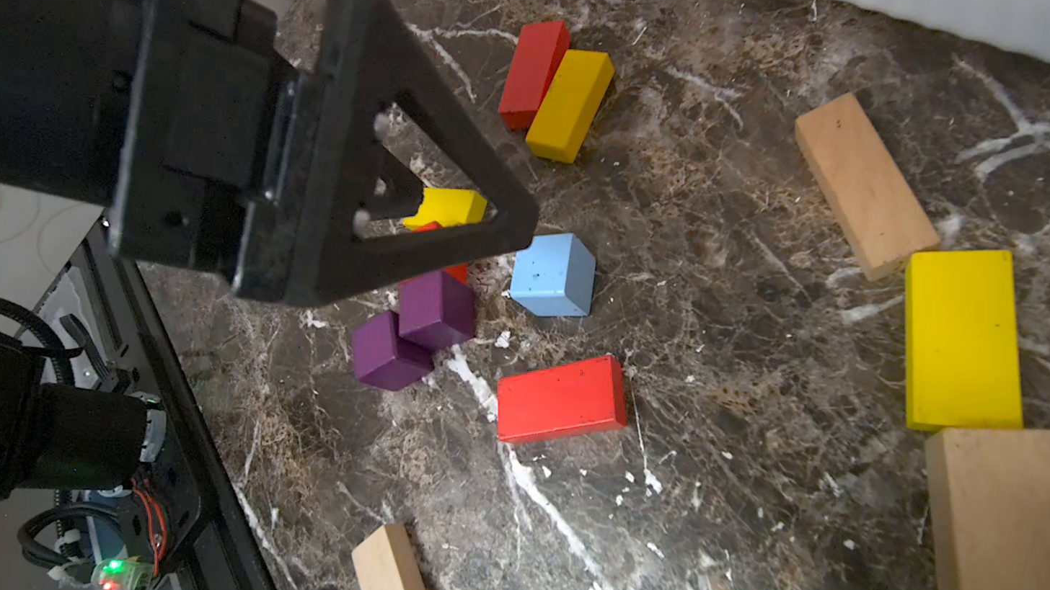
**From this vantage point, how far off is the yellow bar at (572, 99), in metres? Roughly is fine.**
about 0.27 metres

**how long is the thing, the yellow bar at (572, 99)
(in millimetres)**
about 63 millimetres

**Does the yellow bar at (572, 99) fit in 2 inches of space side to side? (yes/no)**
yes

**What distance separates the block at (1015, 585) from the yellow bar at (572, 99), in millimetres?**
about 266 millimetres

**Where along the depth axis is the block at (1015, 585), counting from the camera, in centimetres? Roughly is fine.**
about 13 centimetres

